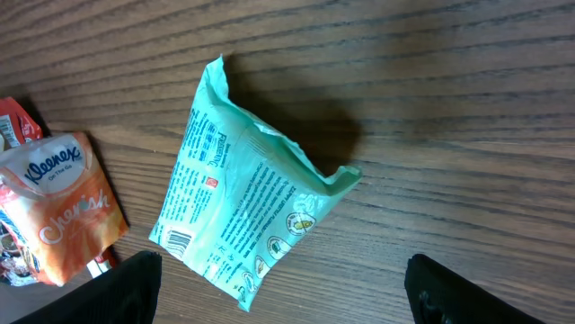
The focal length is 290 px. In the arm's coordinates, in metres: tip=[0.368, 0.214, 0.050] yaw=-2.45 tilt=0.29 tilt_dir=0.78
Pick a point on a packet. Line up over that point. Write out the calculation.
Packet: at (250, 196)
Spot straight below the gripper: (302, 222)
Error right in the picture ≈ -0.025 m
Error up in the picture ≈ 0.003 m
Picture right, in the arm's axes = (cos(yaw), sin(yaw)) = (cos(-2.45), sin(-2.45)) = (-0.770, -0.638)
Picture up, in the arm's axes = (-sin(yaw), cos(yaw)) = (0.638, -0.770)
Move = error right · picture right + error up · picture up = -0.025 · (-0.770, -0.638) + 0.003 · (0.638, -0.770) = (0.021, 0.014) m
Target = tip + move = (0.368, 0.214) + (0.021, 0.014) = (0.389, 0.228) m
Distance to move = √(0.021² + 0.014²) = 0.025 m
Lined up already (within 0.02 m)? 0.025 ≥ 0.02, so no
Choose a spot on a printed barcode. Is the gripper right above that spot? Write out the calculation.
Printed barcode: at (178, 239)
Spot straight below the gripper: (302, 222)
Error right in the picture ≈ -0.075 m
Error up in the picture ≈ -0.040 m
Picture right, in the arm's axes = (cos(yaw), sin(yaw)) = (cos(-2.45), sin(-2.45)) = (-0.770, -0.638)
Picture up, in the arm's axes = (-sin(yaw), cos(yaw)) = (0.638, -0.770)
Move = error right · picture right + error up · picture up = -0.075 · (-0.770, -0.638) + (-0.040) · (0.638, -0.770) = (0.032, 0.079) m
Target = tip + move = (0.368, 0.214) + (0.032, 0.079) = (0.400, 0.293) m
Distance to move = √(0.032² + 0.079²) = 0.085 m
Lined up (within 0.02 m)? 0.085 ≥ 0.02, so no
